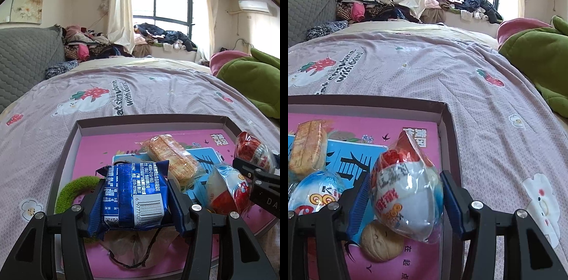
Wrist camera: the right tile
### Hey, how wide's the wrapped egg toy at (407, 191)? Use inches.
1.9 in

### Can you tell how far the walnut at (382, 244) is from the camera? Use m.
0.090 m

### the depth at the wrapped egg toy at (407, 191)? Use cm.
8.7 cm

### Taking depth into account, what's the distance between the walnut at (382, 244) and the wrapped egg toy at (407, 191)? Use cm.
4.8 cm

